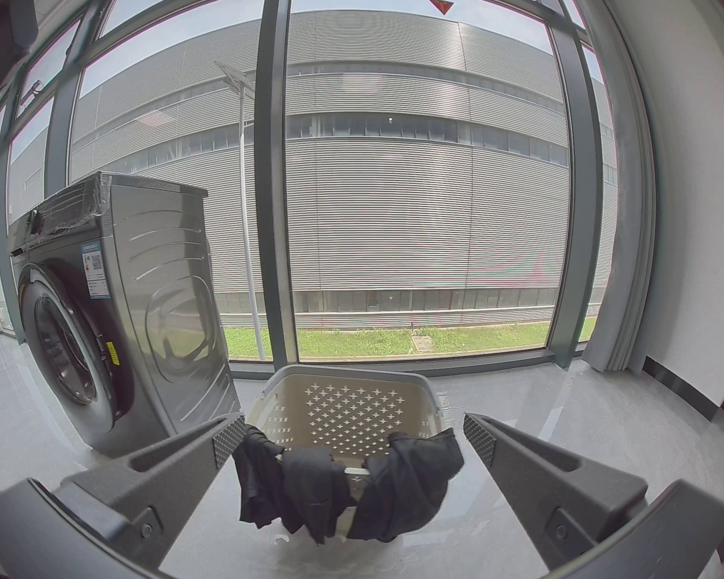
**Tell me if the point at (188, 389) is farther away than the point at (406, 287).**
Nope

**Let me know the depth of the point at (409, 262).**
~39.8 inches

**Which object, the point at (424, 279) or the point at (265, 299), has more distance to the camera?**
The point at (424, 279)

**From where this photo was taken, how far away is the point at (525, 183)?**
~37.1 inches

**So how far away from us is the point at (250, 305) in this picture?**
~39.7 inches

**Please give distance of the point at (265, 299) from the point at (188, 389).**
~16.7 inches

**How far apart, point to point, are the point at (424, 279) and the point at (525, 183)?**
~26.9 inches

